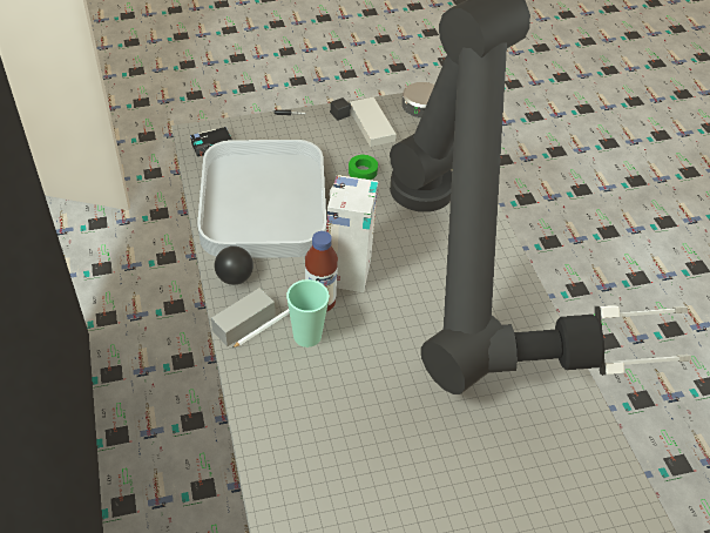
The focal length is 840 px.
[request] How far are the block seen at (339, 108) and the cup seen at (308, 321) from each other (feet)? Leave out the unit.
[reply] 2
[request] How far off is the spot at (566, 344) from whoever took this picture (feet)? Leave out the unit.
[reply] 4
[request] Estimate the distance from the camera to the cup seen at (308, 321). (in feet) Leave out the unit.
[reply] 4
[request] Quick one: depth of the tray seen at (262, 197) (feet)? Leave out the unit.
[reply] 5
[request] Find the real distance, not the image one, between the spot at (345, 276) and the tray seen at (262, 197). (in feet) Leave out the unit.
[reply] 1
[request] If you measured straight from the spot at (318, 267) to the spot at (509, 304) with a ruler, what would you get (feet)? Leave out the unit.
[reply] 1
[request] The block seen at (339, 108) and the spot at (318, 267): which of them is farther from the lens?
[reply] block seen at (339, 108)
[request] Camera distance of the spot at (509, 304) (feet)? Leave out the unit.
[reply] 5
